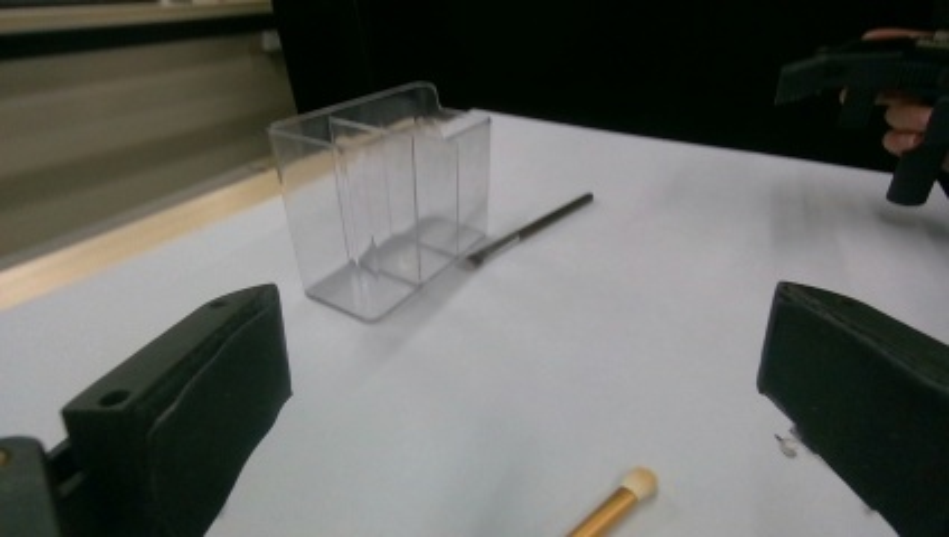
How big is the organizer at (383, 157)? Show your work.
Real span ≈ 12.0 cm
Opposite edges: (372, 95), (415, 289)
Apparent span = √((415 − 372)² + (289 − 95)²) = 199 px
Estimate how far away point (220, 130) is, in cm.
145.1
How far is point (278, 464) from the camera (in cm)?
19.4
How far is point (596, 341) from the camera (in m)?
0.26
